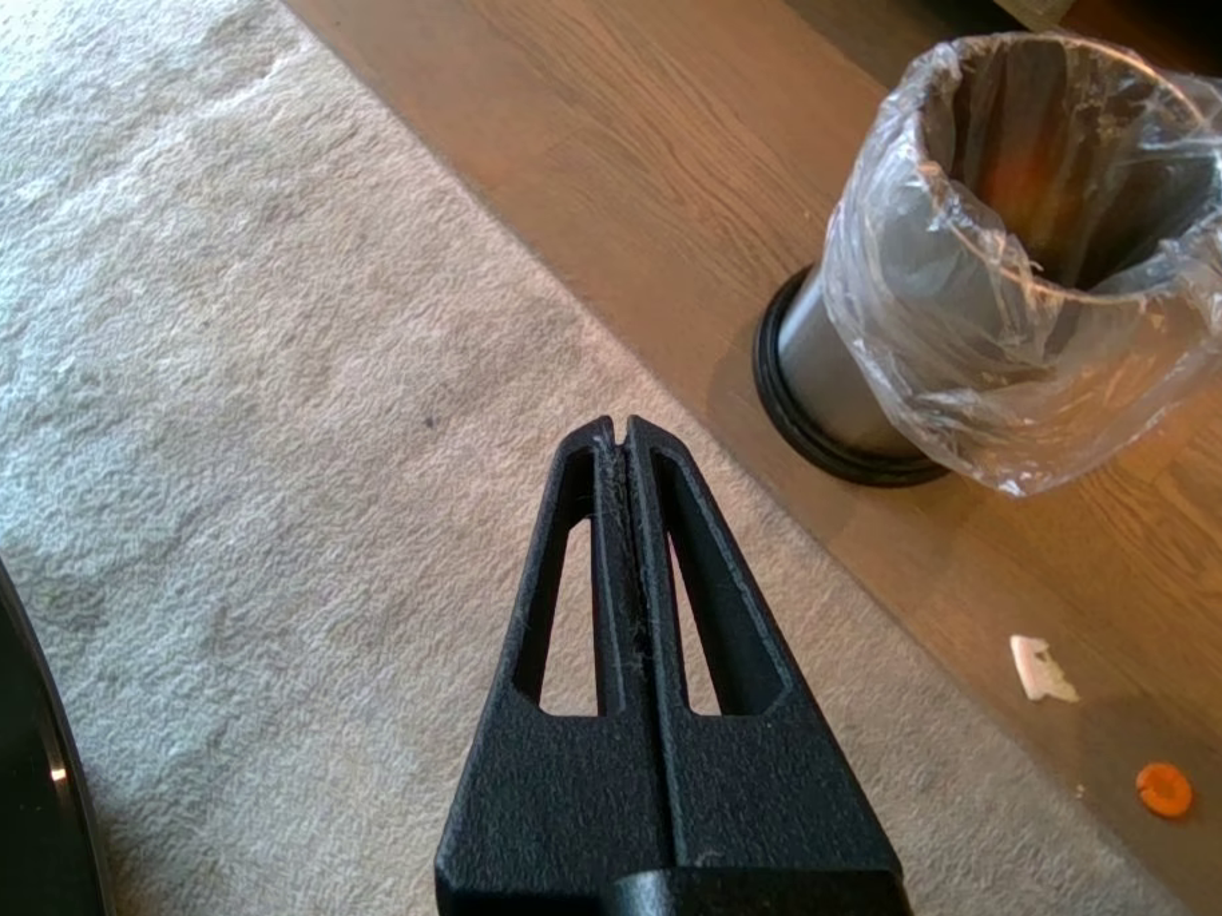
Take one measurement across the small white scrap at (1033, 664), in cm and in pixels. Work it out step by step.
True span ~ 6.1 cm
Opposite edges: (1015, 635), (1055, 699)
Span in pixels = sqrt((1055 - 1015)**2 + (699 - 635)**2) = 75 px
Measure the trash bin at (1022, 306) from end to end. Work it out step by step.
True span ~ 35.1 cm
Opposite edges: (926, 479), (1155, 69)
Span in pixels = sqrt((1155 - 926)**2 + (479 - 69)**2) = 470 px
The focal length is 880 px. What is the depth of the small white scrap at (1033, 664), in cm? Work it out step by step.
Depth = focal length * true span / span in pixels = 880 * 6.1 / 75 = 71.6 cm
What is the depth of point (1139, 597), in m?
0.770
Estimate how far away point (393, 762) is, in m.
0.703
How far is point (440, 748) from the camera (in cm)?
70.8
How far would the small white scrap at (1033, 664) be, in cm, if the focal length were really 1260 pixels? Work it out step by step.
Depth = focal length * true span / span in pixels = 1260 * 6.1 / 75 = 102.5 cm
